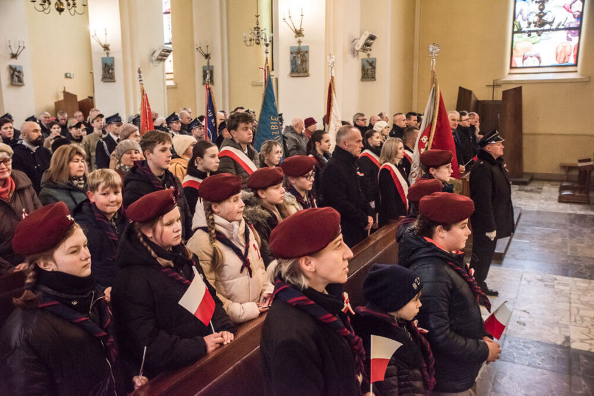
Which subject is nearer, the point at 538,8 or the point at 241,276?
the point at 241,276

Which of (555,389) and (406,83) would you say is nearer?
(555,389)

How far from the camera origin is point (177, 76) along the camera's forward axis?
1717 centimetres

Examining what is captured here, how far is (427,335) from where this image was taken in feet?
7.91

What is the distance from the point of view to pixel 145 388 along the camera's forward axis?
1901mm

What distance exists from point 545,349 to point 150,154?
3.82m

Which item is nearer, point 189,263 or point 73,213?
point 189,263

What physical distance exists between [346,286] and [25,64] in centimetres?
1120

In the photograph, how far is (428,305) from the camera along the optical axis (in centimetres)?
241

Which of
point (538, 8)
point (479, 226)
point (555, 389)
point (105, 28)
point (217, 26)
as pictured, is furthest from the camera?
point (217, 26)

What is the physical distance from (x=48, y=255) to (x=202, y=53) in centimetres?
1584

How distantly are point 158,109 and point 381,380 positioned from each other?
11.5 m

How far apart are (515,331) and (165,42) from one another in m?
16.6

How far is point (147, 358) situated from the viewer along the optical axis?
6.89ft

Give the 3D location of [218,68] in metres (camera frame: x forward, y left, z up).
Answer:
(16.91, 2.72, 4.50)

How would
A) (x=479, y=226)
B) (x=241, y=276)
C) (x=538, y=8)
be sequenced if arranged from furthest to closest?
(x=538, y=8) > (x=479, y=226) > (x=241, y=276)

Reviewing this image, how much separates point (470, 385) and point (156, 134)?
305 cm

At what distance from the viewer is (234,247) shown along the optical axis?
9.17 ft

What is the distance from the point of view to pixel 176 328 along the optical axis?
2.25 meters

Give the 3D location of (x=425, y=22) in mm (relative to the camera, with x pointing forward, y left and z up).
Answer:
(15547, -4094, 5582)

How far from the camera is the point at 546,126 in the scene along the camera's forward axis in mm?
14398

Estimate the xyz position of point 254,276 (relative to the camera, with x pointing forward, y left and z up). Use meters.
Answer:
(2.88, 0.25, -0.47)

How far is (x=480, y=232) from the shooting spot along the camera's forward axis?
17.2 feet
